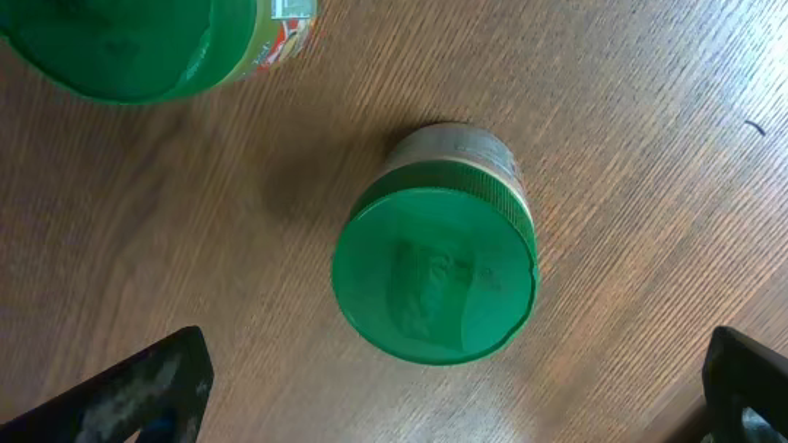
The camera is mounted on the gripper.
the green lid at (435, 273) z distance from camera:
148 millimetres.
